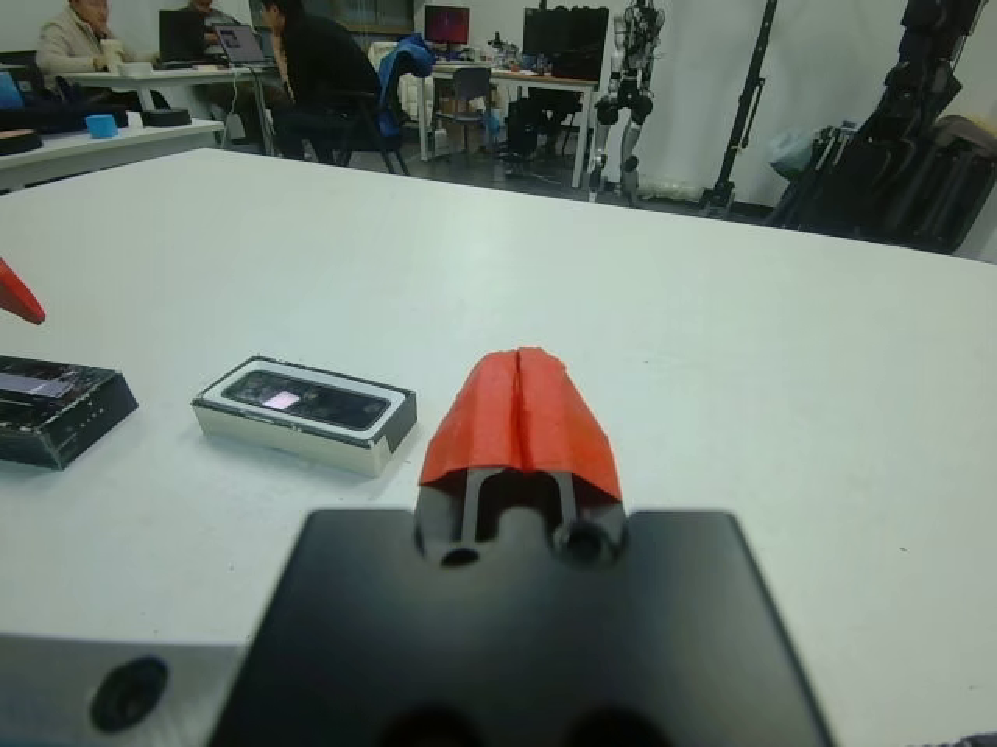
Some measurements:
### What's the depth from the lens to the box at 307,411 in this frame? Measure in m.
Approximately 0.241 meters

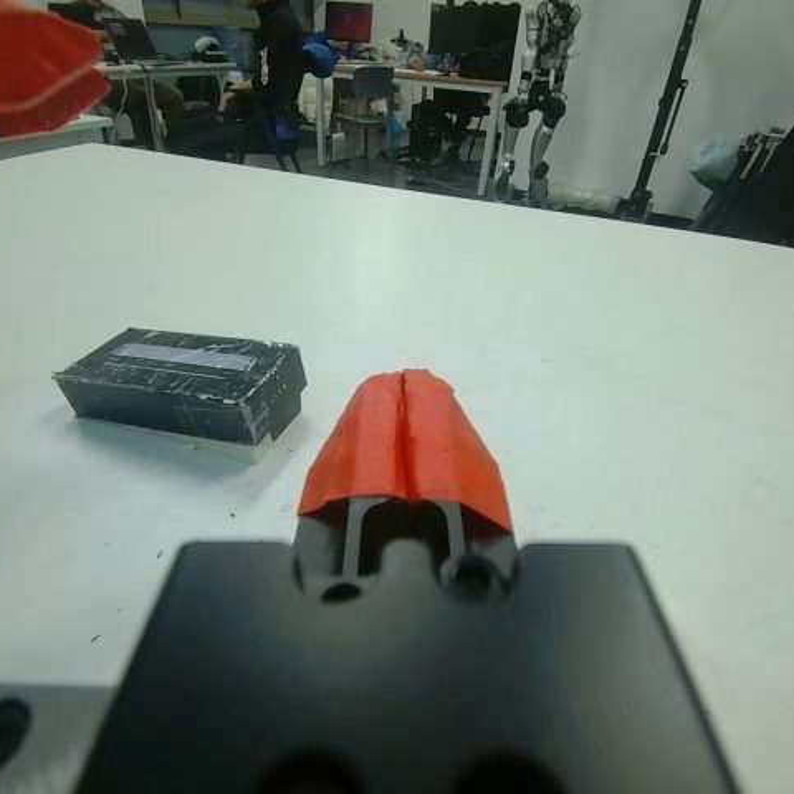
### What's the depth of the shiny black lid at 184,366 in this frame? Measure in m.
Approximately 0.252 meters

